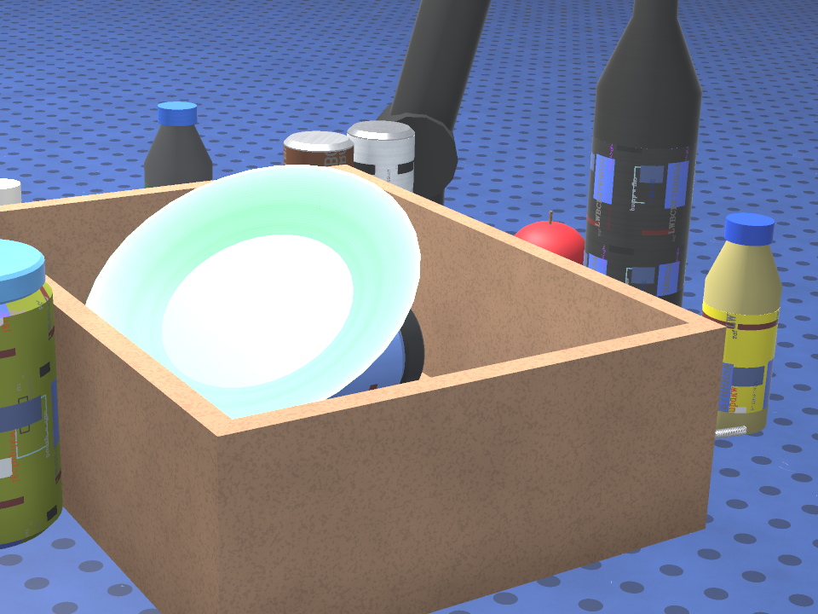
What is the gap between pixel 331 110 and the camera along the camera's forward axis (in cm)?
189.6

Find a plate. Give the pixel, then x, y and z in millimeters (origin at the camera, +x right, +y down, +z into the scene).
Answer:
(266,285), at (-89, -14, 951)

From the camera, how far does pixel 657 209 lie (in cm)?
109.3

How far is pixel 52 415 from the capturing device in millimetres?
809

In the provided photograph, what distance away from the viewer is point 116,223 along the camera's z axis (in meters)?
1.029

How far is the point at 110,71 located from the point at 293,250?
1.214 meters

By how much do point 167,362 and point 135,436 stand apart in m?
0.186

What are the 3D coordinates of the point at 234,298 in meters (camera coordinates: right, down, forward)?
(-0.108, -0.005, 0.950)

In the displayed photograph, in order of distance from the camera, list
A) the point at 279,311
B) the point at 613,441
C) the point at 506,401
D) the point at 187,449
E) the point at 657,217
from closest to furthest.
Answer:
the point at 187,449, the point at 506,401, the point at 613,441, the point at 279,311, the point at 657,217

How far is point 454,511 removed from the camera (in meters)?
0.748

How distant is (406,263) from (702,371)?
19.6cm

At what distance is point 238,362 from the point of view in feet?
2.999

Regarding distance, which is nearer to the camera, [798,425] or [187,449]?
[187,449]

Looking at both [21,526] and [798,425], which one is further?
[798,425]

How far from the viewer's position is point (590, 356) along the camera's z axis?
0.768m

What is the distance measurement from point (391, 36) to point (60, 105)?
2.399 feet

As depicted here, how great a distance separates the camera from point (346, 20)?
260.7 centimetres

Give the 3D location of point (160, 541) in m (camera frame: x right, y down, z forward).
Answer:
(-0.120, 0.113, 0.736)
